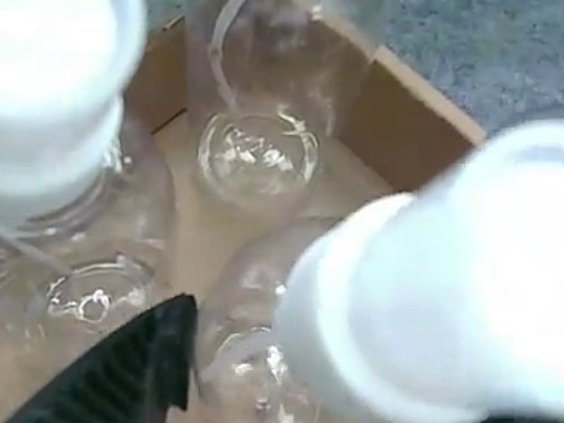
Question: Find the real distance, not the image one, between the surface at (49, 252) and the surface at (97, 200). A rough figure will do.
Answer: 0.01 m

Question: So how far away from us is the surface at (250, 44) in this picture?
Options: 0.50 m | 0.07 m | 0.13 m | 0.25 m
Answer: 0.13 m

Question: Compare the depth of the surface at (405, 96) and the surface at (49, 252). Which is farther?
Options: the surface at (49, 252) | the surface at (405, 96)
Answer: the surface at (405, 96)

Question: Is the gap between the camera and the surface at (97, 200) smaller than 0.07 m?
Options: No | Yes
Answer: No

